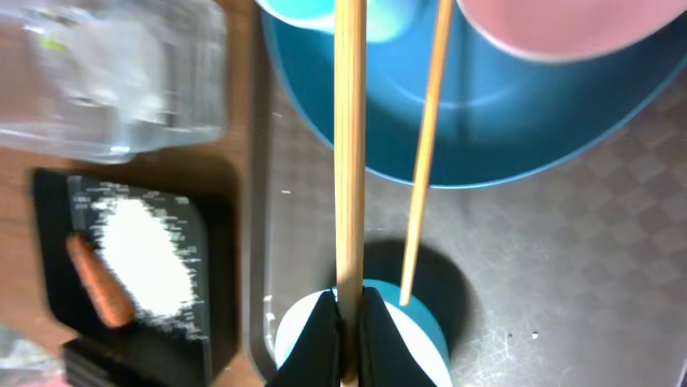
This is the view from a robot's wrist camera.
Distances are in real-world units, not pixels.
range the point at [478, 112] to the point at [466, 272]:
10.1 cm
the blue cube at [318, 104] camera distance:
not in this picture
dist the wooden chopstick at [348, 161] to the point at [477, 144]:
14.5 cm
the point at [88, 202] distance to camera:
40.3 cm
